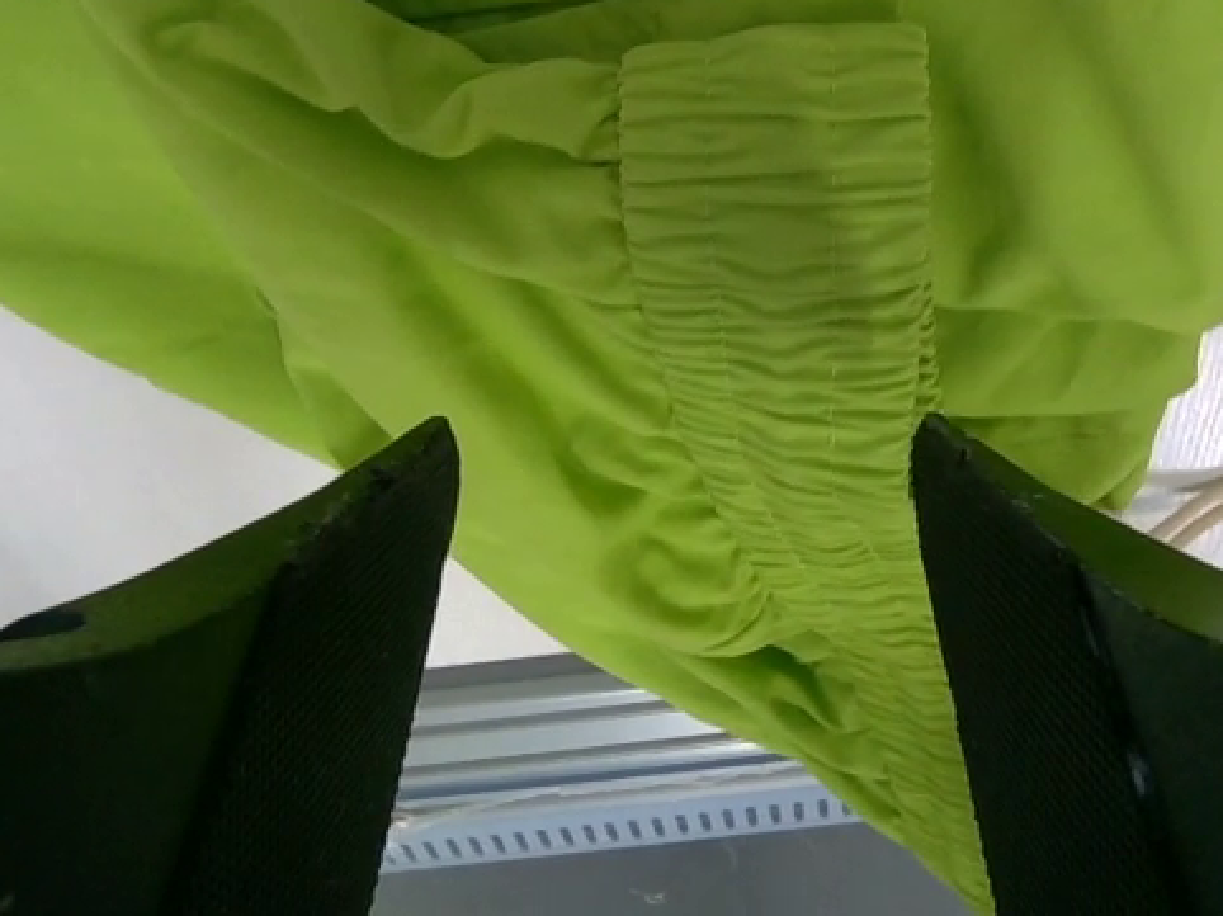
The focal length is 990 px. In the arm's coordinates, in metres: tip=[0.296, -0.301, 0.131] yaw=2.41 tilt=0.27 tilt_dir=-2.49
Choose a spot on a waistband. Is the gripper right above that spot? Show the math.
Waistband: at (787, 282)
Going straight down, the gripper lands at: (675, 334)
Gap right in the image ≈ 0.019 m
Gap up in the image ≈ 0.012 m
Image right, in the arm's axes = (cos(yaw), sin(yaw)) = (cos(2.41), sin(2.41)) = (-0.744, 0.668)
Image up, in the arm's axes = (-sin(yaw), cos(yaw)) = (-0.668, -0.744)
Move = gap right × image right + gap up × image up = 0.019 × (-0.744, 0.668) + 0.012 × (-0.668, -0.744) = (-0.022, 0.004) m
Goal = tip + move = (0.296, -0.301) + (-0.022, 0.004) = (0.274, -0.297) m
Distance to move = √((-0.022)² + 0.004²) = 0.022 m
Lined up (within 0.02 m)? 0.022 ≥ 0.02, so no
